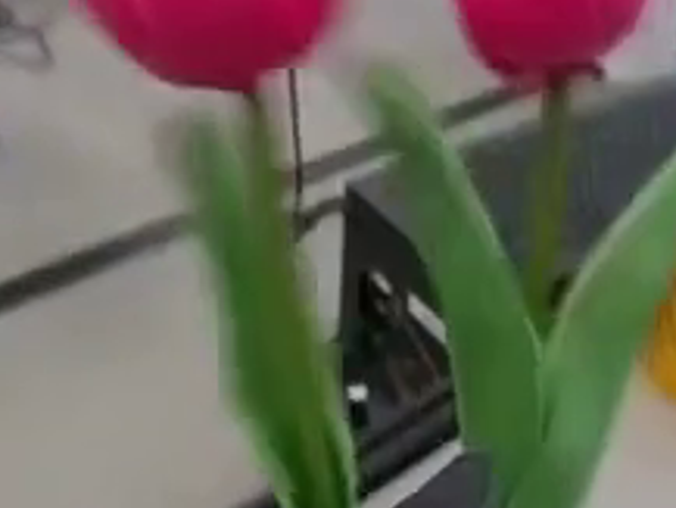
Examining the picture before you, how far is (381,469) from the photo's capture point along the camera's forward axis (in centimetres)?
42.6

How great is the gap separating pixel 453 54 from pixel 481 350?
8.185 feet

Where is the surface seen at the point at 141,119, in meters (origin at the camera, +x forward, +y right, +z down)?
(2.257, -0.396, -0.275)

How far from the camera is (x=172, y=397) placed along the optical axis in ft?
5.360

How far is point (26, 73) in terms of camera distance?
2.383 meters

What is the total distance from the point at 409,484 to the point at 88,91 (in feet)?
6.660

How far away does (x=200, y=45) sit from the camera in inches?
4.73

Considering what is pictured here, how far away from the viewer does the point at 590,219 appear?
3.505ft

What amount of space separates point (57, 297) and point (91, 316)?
7.5 cm

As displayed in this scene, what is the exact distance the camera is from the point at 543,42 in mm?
142

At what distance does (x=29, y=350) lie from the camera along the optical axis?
5.598ft

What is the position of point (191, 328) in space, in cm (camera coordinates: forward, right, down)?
(176.0, -23.6, 12.8)

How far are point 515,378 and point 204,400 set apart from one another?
1517mm

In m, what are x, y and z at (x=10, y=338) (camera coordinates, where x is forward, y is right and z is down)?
(1.725, -0.510, 0.139)

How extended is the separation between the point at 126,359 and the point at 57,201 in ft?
1.502

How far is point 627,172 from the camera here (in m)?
1.142

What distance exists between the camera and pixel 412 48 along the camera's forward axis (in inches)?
101.60
